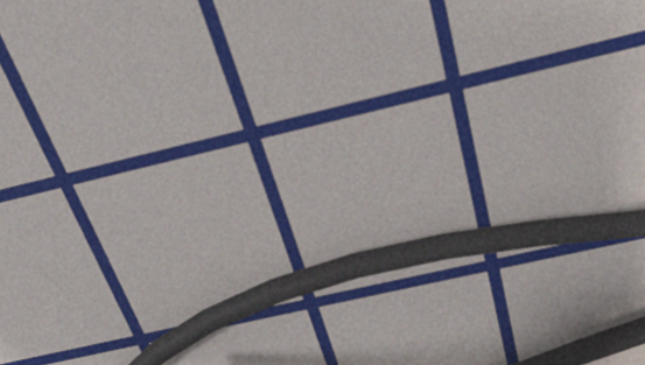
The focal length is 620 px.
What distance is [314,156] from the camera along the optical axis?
11.0 cm

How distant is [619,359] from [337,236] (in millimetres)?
63

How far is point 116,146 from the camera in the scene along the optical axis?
4.44 inches

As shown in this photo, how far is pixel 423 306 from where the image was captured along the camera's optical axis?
0.395 ft

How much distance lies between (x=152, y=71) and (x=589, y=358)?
96 millimetres

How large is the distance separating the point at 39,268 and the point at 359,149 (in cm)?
6.7

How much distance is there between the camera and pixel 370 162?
110 mm

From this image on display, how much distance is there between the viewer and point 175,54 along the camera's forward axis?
10.5 cm

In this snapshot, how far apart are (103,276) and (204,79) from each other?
4.5 centimetres

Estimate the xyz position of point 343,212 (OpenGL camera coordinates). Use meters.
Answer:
(0.004, -0.006, -0.114)

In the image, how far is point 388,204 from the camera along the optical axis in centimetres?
11.3

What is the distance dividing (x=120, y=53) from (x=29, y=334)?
63 mm

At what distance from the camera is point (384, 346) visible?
12.5cm

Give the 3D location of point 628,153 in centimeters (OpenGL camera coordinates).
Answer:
(5.3, 0.5, -10.5)

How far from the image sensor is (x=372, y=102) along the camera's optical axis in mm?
106

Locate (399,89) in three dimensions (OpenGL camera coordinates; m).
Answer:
(0.013, 0.016, -0.104)

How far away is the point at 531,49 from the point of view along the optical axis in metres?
0.100
